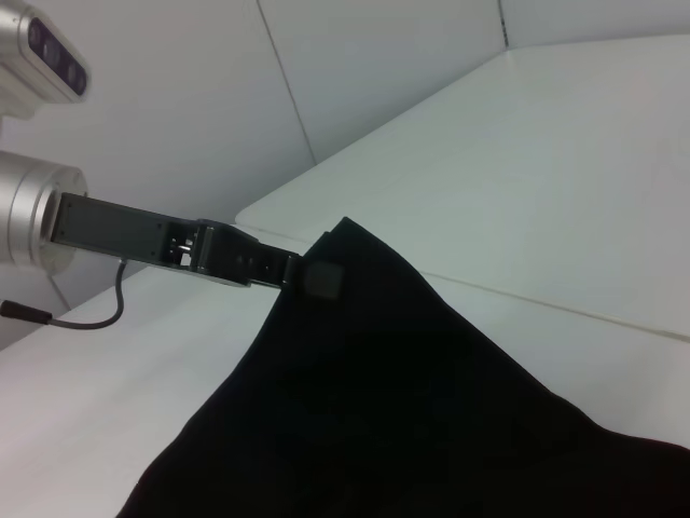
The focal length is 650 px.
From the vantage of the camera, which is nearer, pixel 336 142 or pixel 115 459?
pixel 115 459

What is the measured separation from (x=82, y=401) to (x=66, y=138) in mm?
361

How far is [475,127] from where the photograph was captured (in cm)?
82.2

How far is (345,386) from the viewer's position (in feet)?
1.336

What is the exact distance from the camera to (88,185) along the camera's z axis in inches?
31.22

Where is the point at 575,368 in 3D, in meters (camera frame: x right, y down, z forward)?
(0.134, 0.064, 0.393)

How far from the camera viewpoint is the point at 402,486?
0.344 meters

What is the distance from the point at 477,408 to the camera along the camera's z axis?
378 mm

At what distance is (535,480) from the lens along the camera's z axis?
0.324 meters

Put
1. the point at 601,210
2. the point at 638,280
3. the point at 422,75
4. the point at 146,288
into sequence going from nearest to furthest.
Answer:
the point at 638,280
the point at 601,210
the point at 146,288
the point at 422,75

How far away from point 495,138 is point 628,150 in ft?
0.564

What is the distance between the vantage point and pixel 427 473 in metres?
0.348

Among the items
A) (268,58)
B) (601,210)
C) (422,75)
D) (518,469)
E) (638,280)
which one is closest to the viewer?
(518,469)

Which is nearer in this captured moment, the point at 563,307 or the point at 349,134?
the point at 563,307

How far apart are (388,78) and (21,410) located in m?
0.673

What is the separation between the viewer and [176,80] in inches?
32.15

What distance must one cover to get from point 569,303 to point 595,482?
16.0 cm

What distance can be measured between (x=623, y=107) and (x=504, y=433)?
1.651ft

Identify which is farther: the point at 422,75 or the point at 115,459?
the point at 422,75

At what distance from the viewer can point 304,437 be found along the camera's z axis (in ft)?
1.262

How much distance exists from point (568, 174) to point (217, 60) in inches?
18.31

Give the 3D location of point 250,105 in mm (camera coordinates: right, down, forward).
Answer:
(-135, -208, 878)

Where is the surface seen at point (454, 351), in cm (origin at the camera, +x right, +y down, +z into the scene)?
(6.6, 5.8, 41.8)
